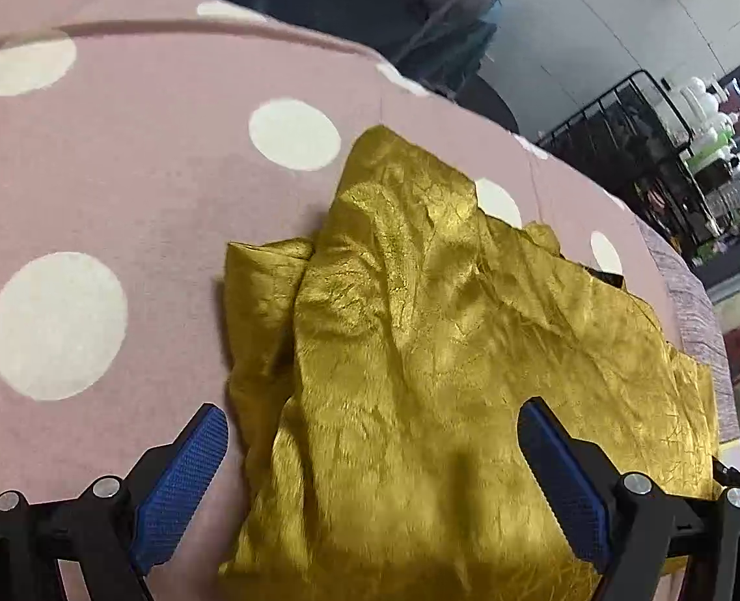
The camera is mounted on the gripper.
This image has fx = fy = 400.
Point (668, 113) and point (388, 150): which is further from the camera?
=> Point (668, 113)
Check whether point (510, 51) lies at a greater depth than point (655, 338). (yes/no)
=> Yes
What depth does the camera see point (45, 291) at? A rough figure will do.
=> 14cm
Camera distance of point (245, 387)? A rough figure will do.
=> 17cm
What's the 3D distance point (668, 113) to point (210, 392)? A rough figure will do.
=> 119cm
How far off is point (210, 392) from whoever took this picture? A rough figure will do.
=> 17cm
